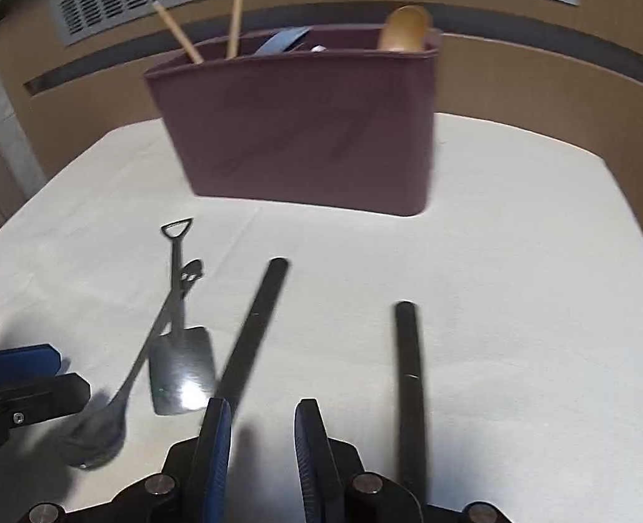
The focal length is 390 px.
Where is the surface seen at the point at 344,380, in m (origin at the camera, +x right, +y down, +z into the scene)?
(0.011, 0.050, 0.159)

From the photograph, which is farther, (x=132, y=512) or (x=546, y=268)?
(x=546, y=268)

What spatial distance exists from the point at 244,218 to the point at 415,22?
177mm

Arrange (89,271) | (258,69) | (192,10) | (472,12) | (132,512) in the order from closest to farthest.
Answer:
(132,512), (258,69), (89,271), (472,12), (192,10)

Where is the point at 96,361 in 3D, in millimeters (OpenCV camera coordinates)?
(-119, 51, 174)

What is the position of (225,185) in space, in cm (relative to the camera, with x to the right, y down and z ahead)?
(-6.8, -5.6, 26.8)

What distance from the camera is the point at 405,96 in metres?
0.185

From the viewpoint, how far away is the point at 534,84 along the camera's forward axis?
0.974 feet

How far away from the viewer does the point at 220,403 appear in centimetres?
10.8

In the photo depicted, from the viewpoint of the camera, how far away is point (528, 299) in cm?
18.3

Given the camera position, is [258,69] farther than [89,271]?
No

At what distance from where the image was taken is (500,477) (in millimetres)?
119

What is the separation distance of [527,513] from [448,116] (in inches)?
13.33

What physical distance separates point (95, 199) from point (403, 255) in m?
0.278

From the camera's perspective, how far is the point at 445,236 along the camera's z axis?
223 mm

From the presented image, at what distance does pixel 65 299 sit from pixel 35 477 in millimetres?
125

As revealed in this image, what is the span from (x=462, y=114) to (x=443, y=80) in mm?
38

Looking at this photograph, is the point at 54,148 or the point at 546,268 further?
the point at 54,148

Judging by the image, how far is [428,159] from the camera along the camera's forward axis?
219 mm

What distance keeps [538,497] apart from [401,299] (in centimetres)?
11.4

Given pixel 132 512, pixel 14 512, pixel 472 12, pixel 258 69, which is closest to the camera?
pixel 132 512

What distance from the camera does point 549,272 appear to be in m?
0.195

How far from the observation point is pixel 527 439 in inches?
5.08
